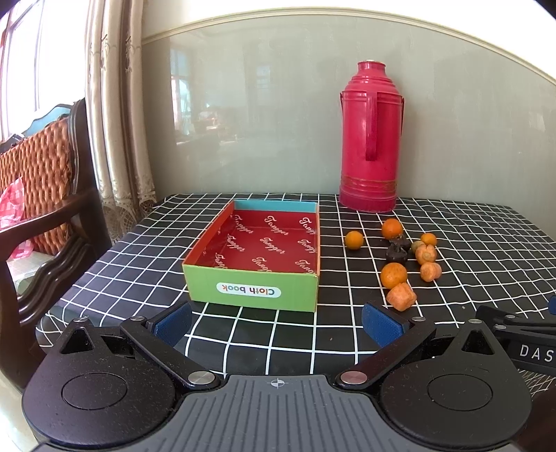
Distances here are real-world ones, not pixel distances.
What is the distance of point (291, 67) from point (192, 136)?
1.138ft

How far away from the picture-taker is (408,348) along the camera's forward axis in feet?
0.236

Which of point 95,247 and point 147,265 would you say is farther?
point 95,247

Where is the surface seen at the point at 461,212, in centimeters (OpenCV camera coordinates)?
(49.9, -7.5, 57.4)

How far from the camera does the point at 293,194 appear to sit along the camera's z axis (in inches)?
27.38

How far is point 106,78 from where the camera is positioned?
48.6 centimetres

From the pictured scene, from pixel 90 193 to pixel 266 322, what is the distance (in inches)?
28.32

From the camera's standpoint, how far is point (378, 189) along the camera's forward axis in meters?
0.557

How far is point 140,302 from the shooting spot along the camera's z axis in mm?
318

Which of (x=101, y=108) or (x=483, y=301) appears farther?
(x=101, y=108)

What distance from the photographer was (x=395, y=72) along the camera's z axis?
0.543 meters

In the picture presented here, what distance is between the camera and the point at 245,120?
2.176 feet

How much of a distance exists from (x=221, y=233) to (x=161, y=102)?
534 mm

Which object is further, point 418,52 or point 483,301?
point 418,52

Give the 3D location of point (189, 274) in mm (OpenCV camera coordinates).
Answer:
(-107, 41, 300)

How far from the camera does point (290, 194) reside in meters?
0.702

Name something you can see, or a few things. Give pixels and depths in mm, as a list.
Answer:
- table (114,264): 401 mm

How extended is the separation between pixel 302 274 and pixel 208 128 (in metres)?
0.587
